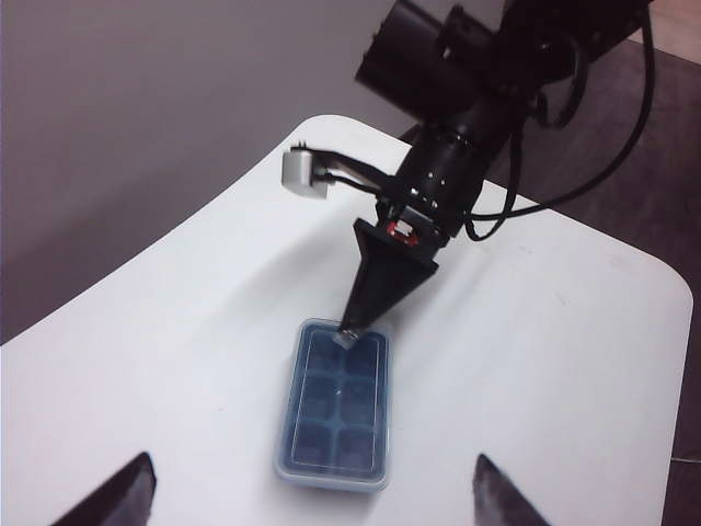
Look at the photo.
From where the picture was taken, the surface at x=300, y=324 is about 389 mm away.
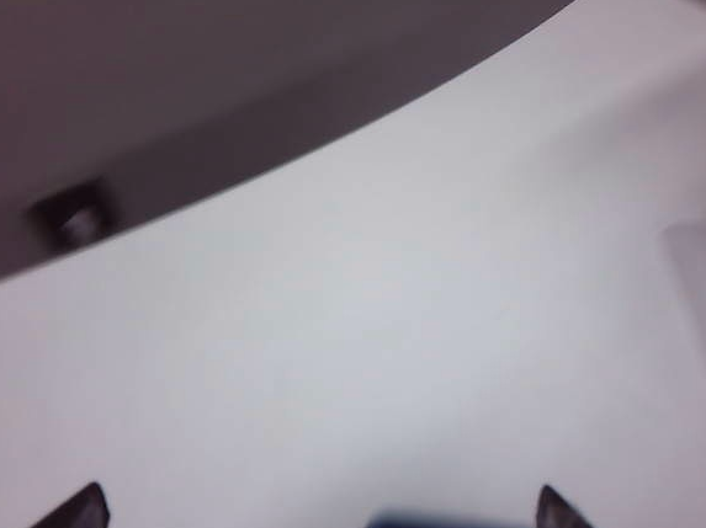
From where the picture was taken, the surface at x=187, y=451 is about 228 mm away.
